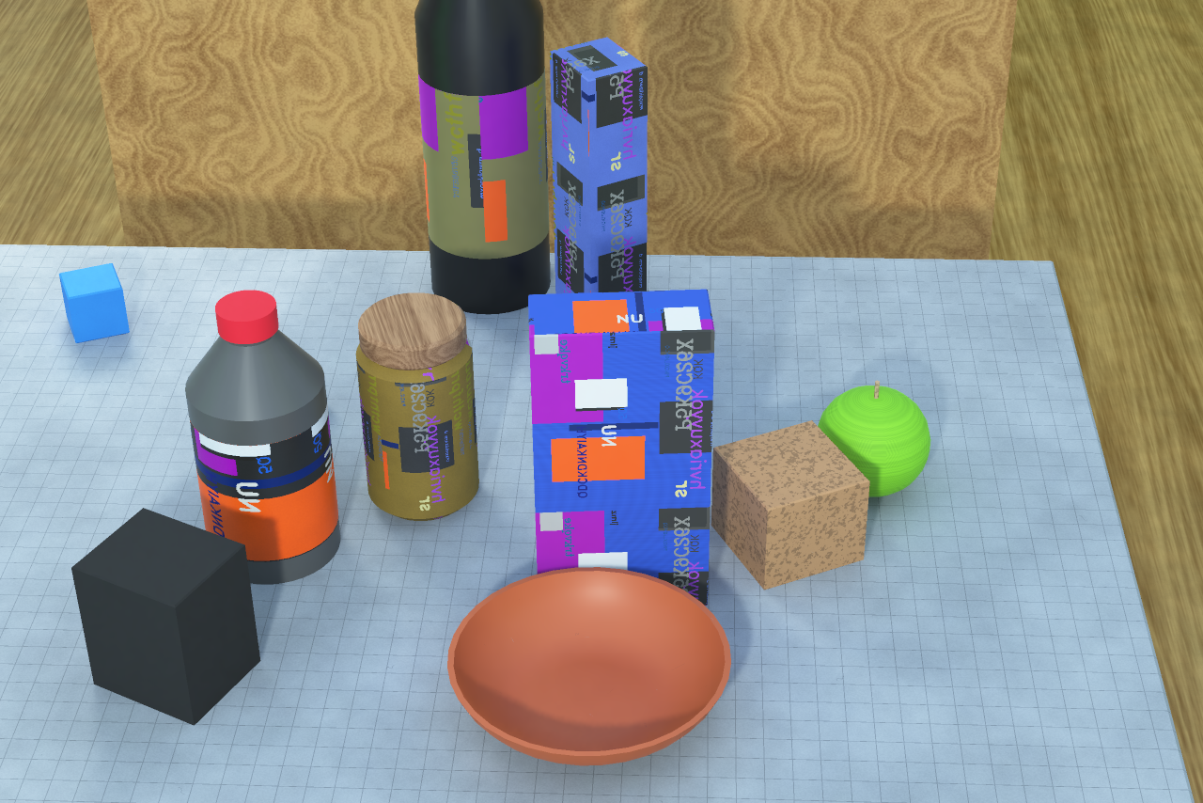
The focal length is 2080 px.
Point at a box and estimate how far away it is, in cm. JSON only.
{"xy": [788, 504], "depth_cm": 104.8}
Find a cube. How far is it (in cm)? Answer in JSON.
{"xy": [94, 303], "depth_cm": 126.3}
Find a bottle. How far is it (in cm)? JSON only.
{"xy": [264, 443], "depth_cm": 103.1}
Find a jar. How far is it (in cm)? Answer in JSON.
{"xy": [417, 406], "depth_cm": 107.5}
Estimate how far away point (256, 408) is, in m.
1.023
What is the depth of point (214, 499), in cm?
106.0
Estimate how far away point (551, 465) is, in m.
1.009
